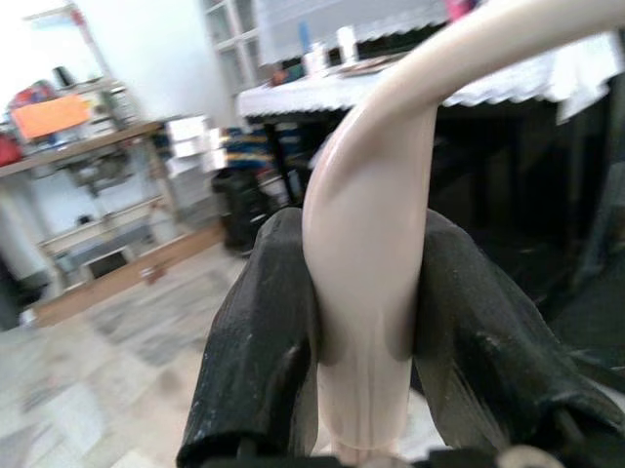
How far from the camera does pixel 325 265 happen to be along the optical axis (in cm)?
6.5

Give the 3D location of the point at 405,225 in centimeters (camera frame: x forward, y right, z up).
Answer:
(6.2, 1.4, 0.0)

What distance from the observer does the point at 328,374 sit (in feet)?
0.268

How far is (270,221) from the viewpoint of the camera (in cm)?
8.2

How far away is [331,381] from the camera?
3.25 inches

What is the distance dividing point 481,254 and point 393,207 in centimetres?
2.4

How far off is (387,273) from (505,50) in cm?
3.8

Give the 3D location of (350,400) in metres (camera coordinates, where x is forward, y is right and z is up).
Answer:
(0.084, 0.008, -0.038)

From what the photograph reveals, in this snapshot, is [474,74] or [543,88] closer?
[474,74]

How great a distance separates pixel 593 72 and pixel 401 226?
3.268 ft

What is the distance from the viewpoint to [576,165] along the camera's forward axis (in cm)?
95.0

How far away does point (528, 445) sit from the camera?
60 mm

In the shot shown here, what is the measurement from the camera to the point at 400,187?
0.059 m

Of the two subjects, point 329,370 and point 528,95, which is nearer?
point 329,370

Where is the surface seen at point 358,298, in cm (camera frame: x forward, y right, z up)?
(6.7, 0.8, -1.3)

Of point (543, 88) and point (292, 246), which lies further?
point (543, 88)

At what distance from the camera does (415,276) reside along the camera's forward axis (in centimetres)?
6.8

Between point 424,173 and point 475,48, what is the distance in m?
0.019

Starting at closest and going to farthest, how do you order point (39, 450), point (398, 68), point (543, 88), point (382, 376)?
1. point (398, 68)
2. point (382, 376)
3. point (543, 88)
4. point (39, 450)

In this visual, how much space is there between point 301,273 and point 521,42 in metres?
0.048

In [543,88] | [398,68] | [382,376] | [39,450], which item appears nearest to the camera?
[398,68]

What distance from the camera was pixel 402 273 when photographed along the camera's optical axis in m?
0.066
